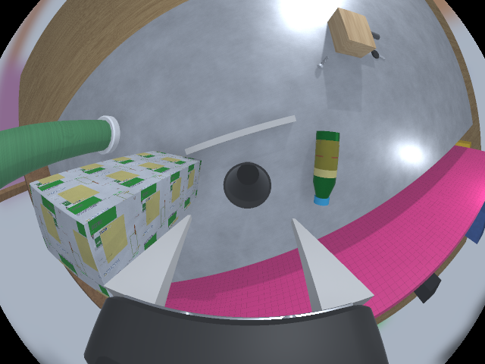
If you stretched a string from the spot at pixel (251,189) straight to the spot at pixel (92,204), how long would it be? 24 centimeters
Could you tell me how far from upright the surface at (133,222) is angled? 0 deg
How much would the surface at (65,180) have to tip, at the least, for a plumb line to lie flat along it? 0 deg
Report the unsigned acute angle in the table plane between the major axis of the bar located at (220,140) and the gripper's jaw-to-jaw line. 19 deg
